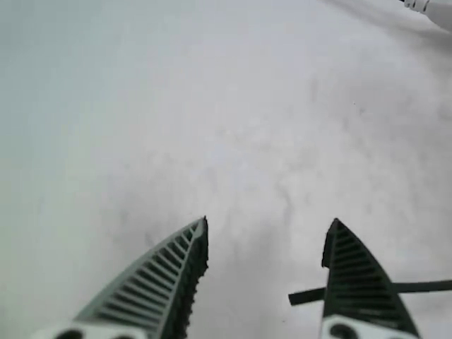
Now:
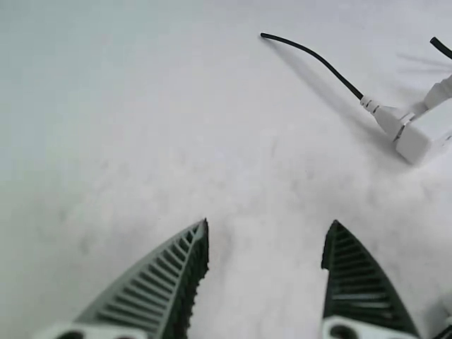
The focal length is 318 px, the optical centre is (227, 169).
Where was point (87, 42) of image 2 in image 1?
[103, 41]
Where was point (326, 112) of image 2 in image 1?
[367, 28]
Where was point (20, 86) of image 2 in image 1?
[57, 103]
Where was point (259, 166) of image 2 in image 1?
[301, 112]
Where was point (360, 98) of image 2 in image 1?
[403, 0]
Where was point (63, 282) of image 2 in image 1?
hidden
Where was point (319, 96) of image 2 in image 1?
[354, 12]
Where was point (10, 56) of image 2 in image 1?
[42, 78]
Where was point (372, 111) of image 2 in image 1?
[422, 10]
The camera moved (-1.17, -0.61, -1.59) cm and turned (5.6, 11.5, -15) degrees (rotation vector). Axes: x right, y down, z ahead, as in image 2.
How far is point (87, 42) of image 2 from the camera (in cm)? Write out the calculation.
Match in image 1: (103, 41)
Lens distortion: small
Without the rotation = (103, 41) rotated by (-5.6, -11.5, 15) degrees = (67, 28)
Shift in x = 67 − 87 = -20 px
Pixels from centre = 67 − 227 = -160 px
Depth = (focal length × move right − pixels from centre × move ahead) / shift = (318 × (-1.17) − (-160) × (-1.59)) / (-20) = (-372.06 − 254.4) / (-20) = -626.46 / (-20) = 31.3 cm
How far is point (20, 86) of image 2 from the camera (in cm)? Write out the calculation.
Match in image 1: (57, 103)
Lens distortion: small
Without the rotation = (57, 103) rotated by (-5.6, -11.5, 15) degrees = (-7, 73)
Shift in x = -7 − 20 = -27 px
Pixels from centre = -7 − 227 = -234 px
Depth = (focal length × move right − pixels from centre × move ahead) / shift = (318 × (-1.17) − (-234) × (-1.59)) / (-27) = (-372.06 − 372.06) / (-27) = -744.12 / (-27) = 27.6 cm
